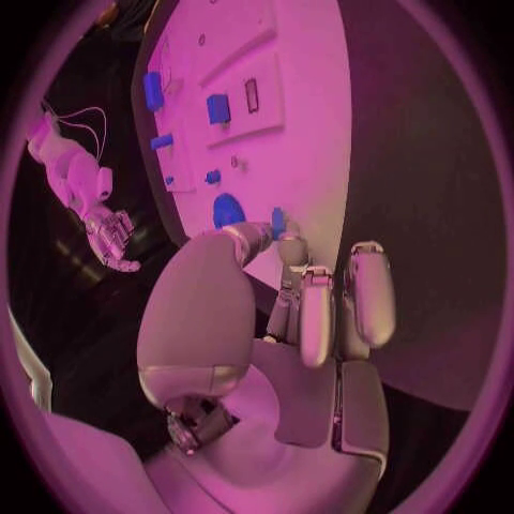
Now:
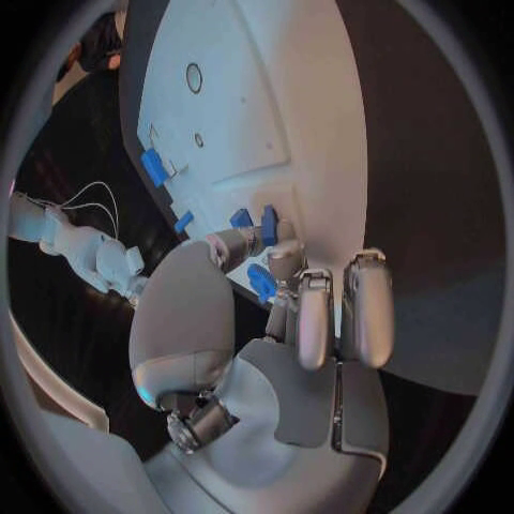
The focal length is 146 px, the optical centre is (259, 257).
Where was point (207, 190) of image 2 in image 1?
[195, 101]
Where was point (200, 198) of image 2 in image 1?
[186, 116]
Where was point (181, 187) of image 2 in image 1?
[171, 114]
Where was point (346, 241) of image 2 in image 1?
[330, 117]
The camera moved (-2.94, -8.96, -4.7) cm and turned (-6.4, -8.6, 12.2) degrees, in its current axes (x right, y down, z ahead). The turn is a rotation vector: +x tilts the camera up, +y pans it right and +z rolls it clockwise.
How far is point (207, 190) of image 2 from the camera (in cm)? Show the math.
In image 1: (195, 101)
Lens distortion: too large to triangulate
Estimated depth ≈ 18.4 cm
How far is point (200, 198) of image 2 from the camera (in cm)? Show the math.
In image 1: (186, 116)
Lens distortion: too large to triangulate
Estimated depth ≈ 20.9 cm
